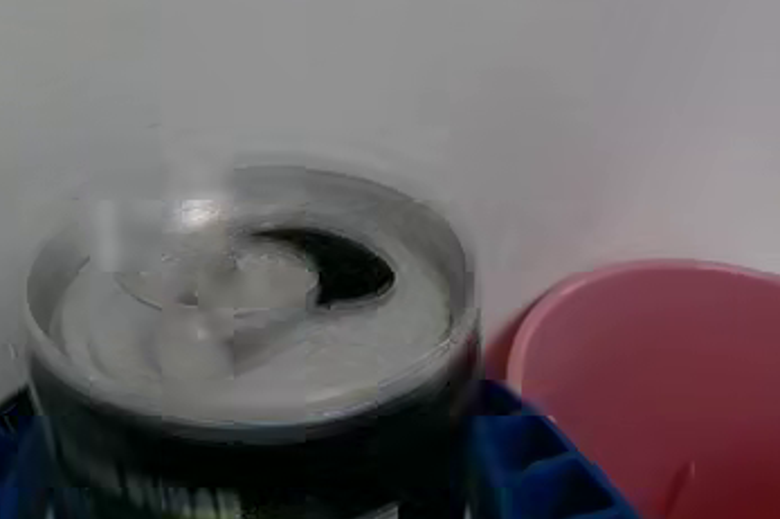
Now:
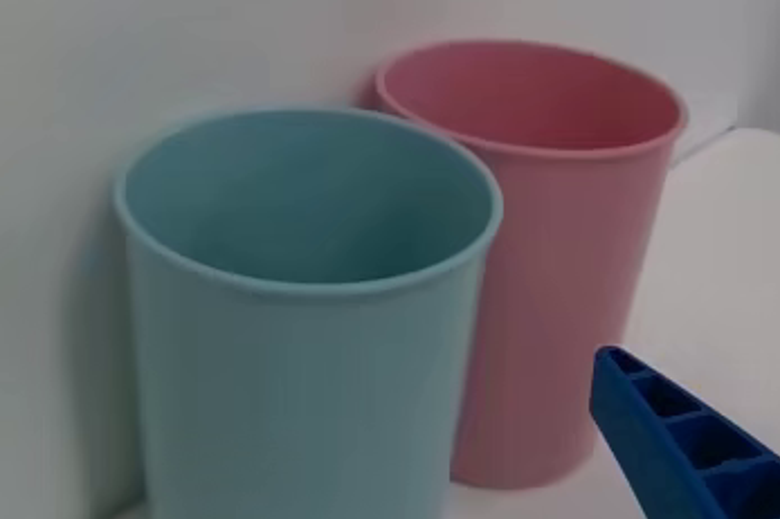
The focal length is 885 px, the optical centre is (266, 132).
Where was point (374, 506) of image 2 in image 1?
out of view
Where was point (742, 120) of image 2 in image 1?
out of view
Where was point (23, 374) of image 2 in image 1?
out of view
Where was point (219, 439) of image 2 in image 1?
out of view
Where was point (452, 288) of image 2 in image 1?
out of view
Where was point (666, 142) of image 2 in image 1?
out of view
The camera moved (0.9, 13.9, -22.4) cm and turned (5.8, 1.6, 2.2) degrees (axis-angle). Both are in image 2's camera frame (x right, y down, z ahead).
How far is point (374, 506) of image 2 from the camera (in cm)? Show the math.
In image 1: out of view, so can't triangulate
Depth by eye ≈ 37.4 cm
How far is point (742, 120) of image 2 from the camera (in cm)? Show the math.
In image 1: out of view, so can't triangulate
Depth by eye ≈ 98.0 cm
